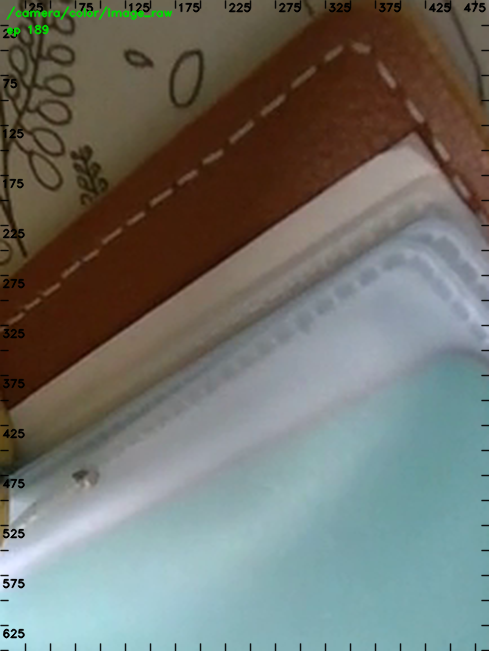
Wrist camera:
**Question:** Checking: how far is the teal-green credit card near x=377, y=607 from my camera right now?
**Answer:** From the lens, the teal-green credit card near x=377, y=607 is about 8.0cm away.

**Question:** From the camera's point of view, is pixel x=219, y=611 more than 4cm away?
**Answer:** yes

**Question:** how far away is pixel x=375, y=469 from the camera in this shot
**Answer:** Along the camera's viewing axis, pixel x=375, y=469 is 7.3cm out.

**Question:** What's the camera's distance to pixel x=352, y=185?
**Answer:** Looking through the camera, pixel x=352, y=185 is about 6.5cm away.

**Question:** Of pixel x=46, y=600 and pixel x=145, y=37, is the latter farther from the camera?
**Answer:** no

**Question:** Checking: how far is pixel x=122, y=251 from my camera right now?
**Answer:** Along the camera's viewing axis, pixel x=122, y=251 is 7.4cm out.

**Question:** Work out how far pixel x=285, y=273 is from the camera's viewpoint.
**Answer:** Pixel x=285, y=273 lies at roughly 6.9cm from the camera.

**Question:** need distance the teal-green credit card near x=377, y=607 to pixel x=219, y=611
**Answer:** Measured point to point, the teal-green credit card near x=377, y=607 and pixel x=219, y=611 are 1.7cm apart.

